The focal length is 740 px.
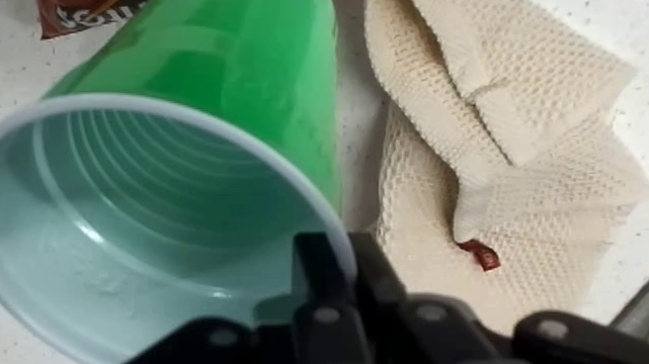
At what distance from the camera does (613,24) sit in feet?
1.425

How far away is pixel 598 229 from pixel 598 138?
0.077 m

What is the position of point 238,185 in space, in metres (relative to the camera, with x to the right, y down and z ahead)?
(-0.024, 0.001, 0.209)

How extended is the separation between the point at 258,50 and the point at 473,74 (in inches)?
10.23

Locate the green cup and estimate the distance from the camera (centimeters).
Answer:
(247, 41), 15.9 centimeters

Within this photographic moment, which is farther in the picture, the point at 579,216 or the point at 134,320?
the point at 579,216

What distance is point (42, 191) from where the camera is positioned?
0.572 ft

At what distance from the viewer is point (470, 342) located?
123 mm

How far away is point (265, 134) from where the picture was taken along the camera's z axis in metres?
0.132

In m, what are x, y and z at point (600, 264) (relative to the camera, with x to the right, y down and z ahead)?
(0.180, 0.055, 0.527)

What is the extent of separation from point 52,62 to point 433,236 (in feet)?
0.835

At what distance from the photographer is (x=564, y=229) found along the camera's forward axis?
0.493 m

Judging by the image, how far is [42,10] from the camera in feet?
1.178

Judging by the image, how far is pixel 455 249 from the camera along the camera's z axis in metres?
0.487

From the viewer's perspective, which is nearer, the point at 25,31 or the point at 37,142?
the point at 37,142

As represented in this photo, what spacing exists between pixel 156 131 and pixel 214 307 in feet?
0.172

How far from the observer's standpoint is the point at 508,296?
1.698 feet

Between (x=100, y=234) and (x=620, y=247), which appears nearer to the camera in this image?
(x=100, y=234)
